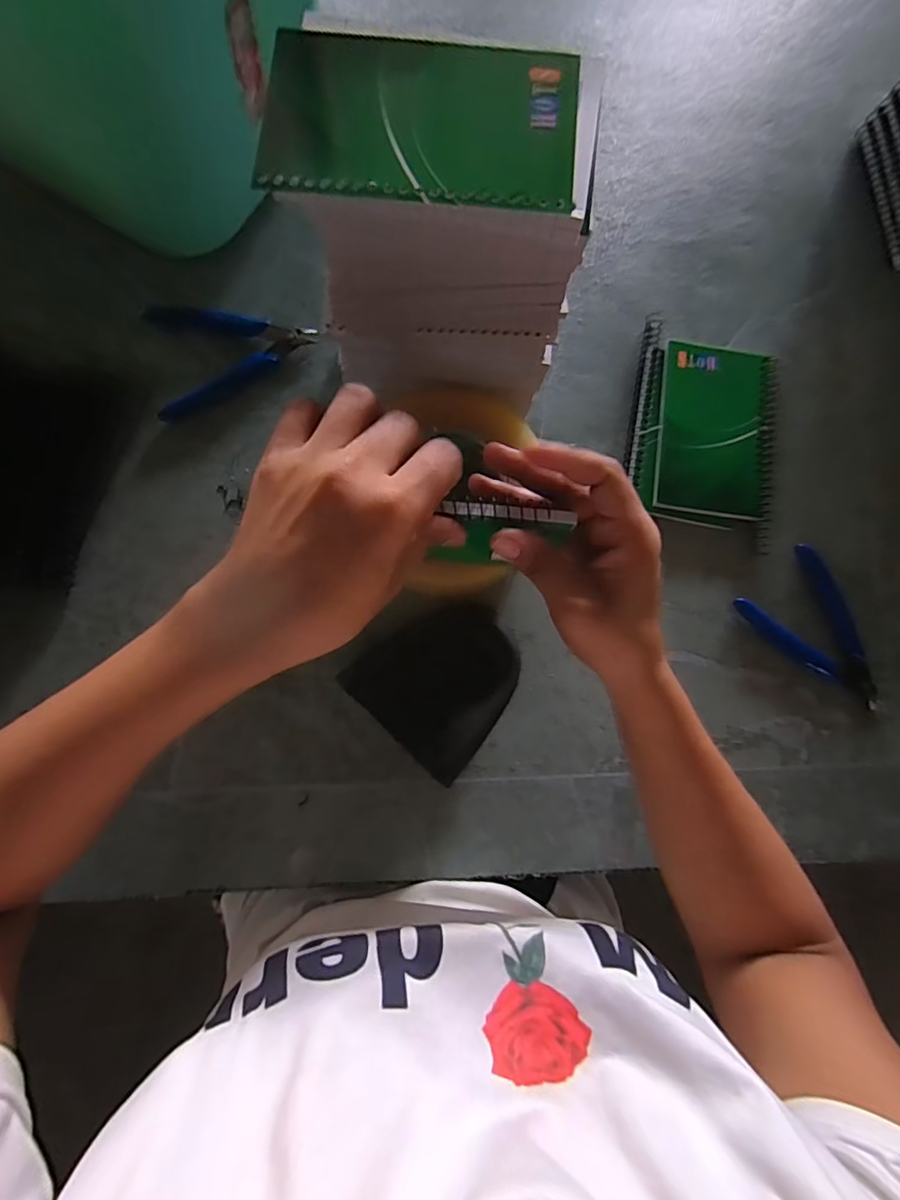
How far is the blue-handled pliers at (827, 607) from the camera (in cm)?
36.5
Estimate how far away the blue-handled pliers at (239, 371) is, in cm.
38.4
